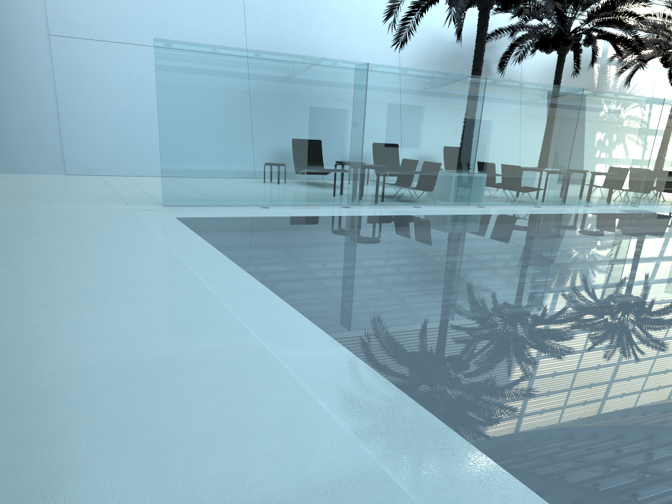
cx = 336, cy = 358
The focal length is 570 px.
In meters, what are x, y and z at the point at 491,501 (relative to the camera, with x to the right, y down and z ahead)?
(0.67, 0.62, 2.46)

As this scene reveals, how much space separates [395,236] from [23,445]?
700cm

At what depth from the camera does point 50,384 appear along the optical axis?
322cm

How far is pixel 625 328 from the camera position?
498 cm

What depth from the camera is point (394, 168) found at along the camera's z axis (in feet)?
38.9

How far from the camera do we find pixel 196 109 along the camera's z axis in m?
9.85

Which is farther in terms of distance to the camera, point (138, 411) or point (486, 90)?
point (486, 90)

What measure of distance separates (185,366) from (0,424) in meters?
1.08

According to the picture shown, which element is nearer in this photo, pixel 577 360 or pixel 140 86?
pixel 577 360

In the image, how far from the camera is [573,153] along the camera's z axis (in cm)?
1378

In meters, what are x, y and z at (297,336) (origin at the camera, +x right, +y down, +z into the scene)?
(-0.29, -0.16, 4.28)

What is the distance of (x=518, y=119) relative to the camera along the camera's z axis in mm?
12760

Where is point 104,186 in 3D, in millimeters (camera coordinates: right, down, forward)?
(-5139, -3830, 12709)

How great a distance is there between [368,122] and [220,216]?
3.78 metres

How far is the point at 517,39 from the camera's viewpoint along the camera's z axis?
57.3 feet

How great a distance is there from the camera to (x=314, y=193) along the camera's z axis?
1131 centimetres

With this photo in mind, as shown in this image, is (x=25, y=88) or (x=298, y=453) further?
(x=25, y=88)

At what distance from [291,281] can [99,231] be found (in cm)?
336

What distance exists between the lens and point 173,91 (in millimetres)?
9600

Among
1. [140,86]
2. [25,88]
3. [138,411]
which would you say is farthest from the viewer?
[140,86]

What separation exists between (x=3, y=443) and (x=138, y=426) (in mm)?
590

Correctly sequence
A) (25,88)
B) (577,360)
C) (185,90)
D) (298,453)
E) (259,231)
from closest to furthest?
1. (298,453)
2. (577,360)
3. (259,231)
4. (185,90)
5. (25,88)

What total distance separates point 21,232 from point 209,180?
3893 millimetres
